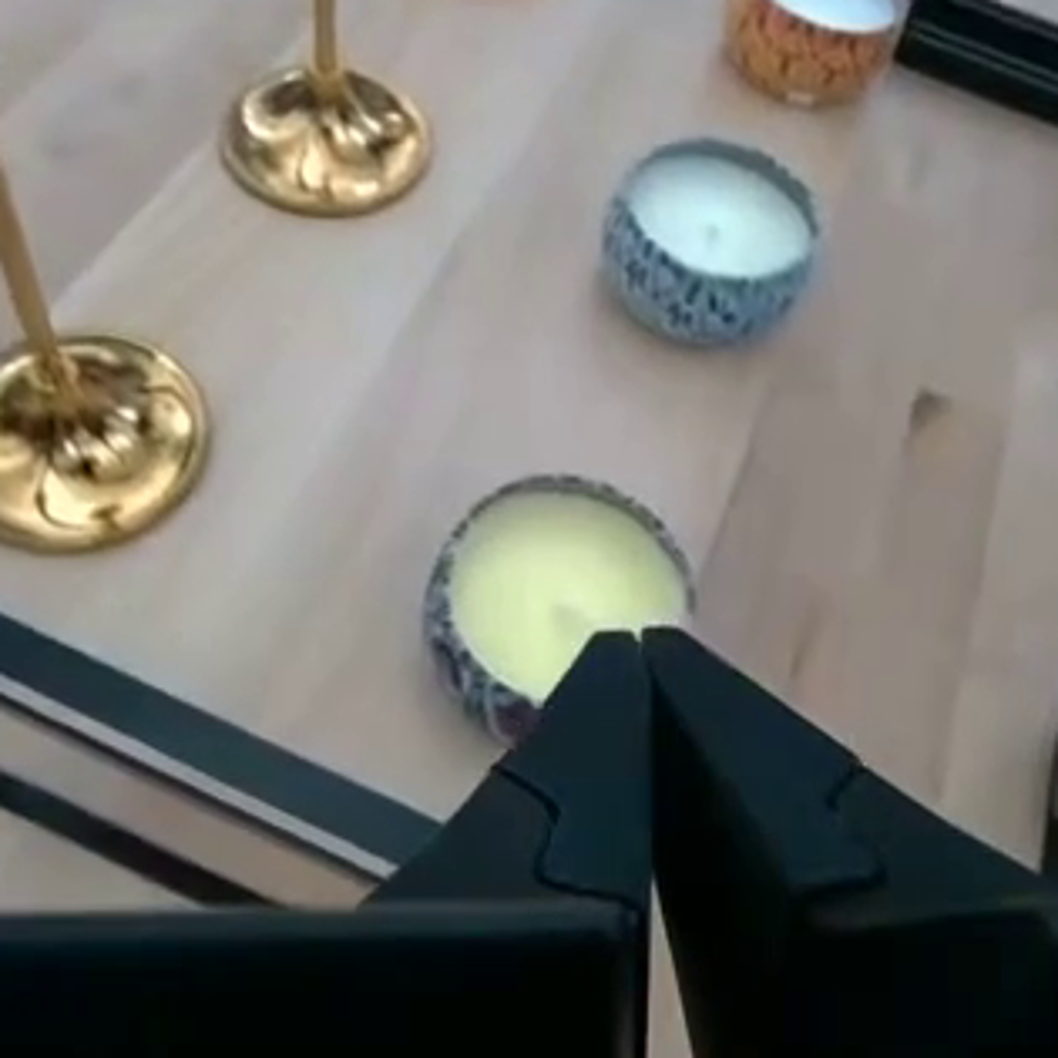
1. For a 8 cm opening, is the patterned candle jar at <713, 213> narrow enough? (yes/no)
Yes
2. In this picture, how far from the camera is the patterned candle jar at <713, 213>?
Roughly 32.7 cm
